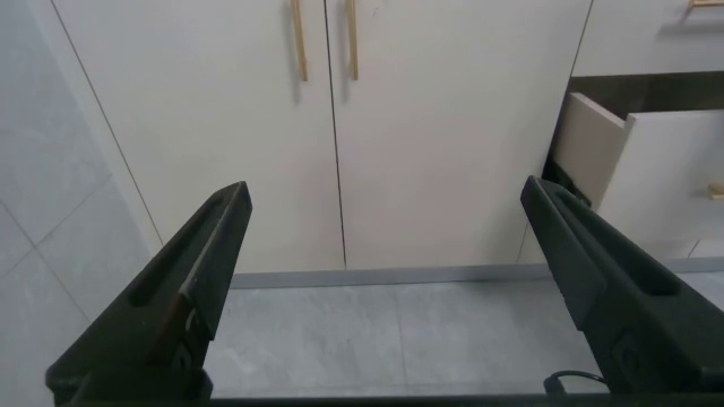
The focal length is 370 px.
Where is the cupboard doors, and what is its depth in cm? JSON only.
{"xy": [454, 124], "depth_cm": 68.0}
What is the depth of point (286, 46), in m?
0.588
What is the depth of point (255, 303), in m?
0.978
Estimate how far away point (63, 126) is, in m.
0.610
